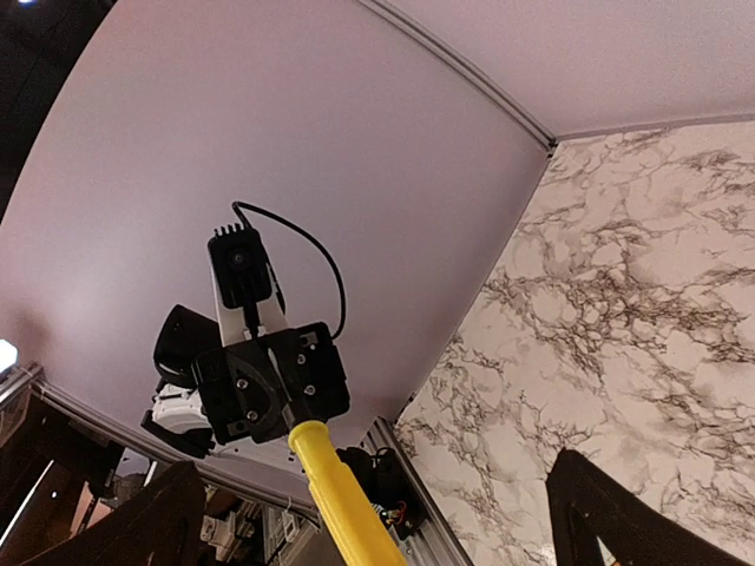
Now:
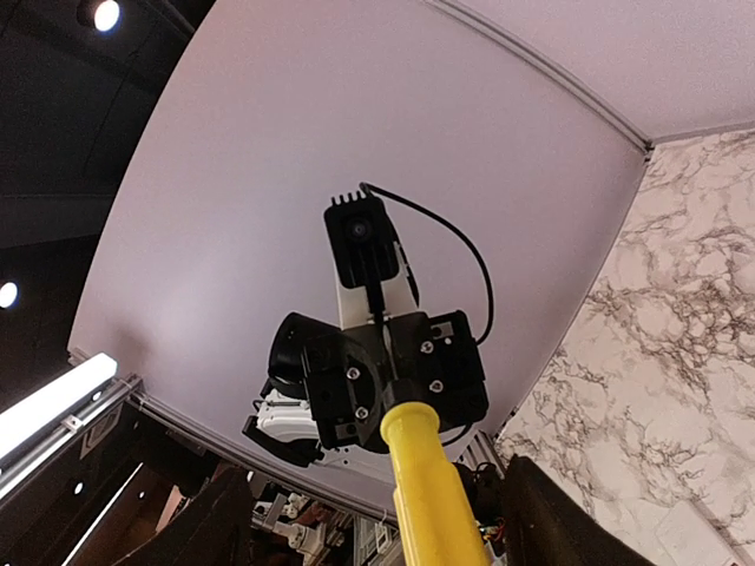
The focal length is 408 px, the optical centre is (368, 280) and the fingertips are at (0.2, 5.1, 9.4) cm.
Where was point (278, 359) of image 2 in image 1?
[164, 348]
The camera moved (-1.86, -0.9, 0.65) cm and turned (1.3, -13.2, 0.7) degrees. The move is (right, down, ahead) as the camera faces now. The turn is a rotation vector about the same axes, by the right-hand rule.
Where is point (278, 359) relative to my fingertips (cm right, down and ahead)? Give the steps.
Match in image 1: (164, 348)
Lens distortion: too large to triangulate
Estimated depth ≈ 30.2 cm
Right of the camera ≈ -6.8 cm
Down from the camera ≈ 6.0 cm
Offset = (right, down, depth) - fingertips = (-6.8, 6.0, 30.2) - (0.2, 5.1, 9.4) = (-7.0, 0.9, 20.8) cm
Is that point where the fingertips would close? no
